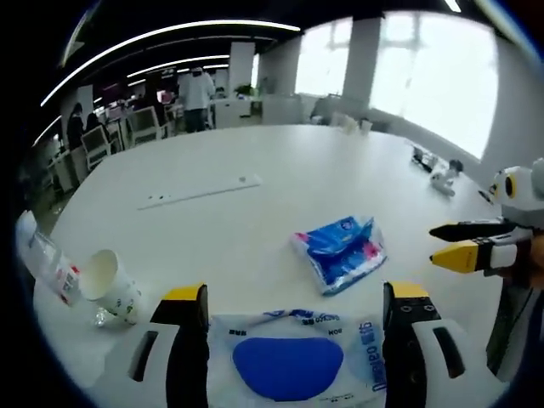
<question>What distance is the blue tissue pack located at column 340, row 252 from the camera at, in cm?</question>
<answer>Maybe 23.7 cm.</answer>
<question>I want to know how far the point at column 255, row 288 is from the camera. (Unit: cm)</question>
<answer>20.8 cm.</answer>
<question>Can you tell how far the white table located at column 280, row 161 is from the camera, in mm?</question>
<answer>Around 516 mm.</answer>
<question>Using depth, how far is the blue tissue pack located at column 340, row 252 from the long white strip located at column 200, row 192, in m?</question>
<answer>Best guess: 0.308 m.</answer>
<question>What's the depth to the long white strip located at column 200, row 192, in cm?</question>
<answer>The long white strip located at column 200, row 192 sits about 36.1 cm away.</answer>
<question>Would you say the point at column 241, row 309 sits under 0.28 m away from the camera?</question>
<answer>yes</answer>
